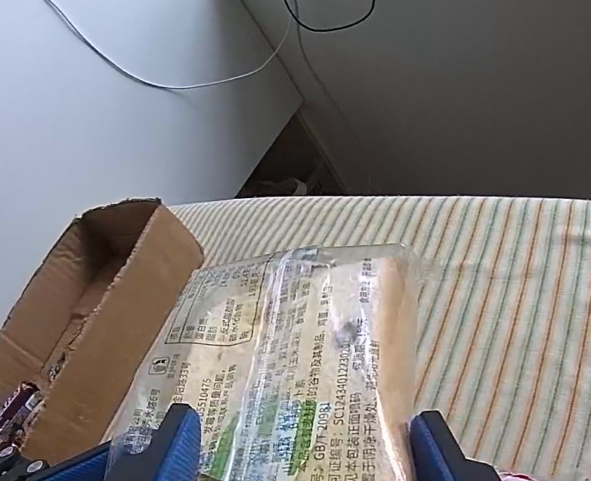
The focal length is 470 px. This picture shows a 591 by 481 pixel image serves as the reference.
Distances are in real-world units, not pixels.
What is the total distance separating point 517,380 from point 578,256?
0.258 feet

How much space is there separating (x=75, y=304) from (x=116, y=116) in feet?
0.815

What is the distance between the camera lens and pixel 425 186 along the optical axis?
2.661 ft

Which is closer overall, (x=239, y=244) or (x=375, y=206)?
(x=375, y=206)

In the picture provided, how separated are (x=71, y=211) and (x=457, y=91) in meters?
0.547

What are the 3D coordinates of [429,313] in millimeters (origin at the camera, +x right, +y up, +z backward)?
(73, -38, -243)

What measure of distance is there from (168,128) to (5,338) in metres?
0.352

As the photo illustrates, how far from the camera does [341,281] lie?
14.6cm

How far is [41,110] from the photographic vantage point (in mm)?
472

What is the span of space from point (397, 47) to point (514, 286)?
50.8 centimetres

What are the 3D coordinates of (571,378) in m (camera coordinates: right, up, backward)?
(0.126, -0.059, -0.178)

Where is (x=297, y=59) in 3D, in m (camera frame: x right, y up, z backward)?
(0.003, 0.302, -0.734)

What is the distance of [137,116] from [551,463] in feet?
1.916

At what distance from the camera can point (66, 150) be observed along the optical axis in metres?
0.500

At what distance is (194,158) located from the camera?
650mm

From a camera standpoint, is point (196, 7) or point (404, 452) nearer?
point (404, 452)

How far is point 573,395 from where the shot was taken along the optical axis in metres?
0.172

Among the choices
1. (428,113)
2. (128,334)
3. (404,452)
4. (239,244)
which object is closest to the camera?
(404,452)

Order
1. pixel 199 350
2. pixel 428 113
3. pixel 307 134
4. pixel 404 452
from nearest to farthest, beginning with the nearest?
1. pixel 404 452
2. pixel 199 350
3. pixel 428 113
4. pixel 307 134

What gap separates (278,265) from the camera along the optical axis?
16.1 centimetres

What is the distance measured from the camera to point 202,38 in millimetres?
648

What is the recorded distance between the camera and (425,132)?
723mm

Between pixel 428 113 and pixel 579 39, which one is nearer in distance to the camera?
pixel 579 39
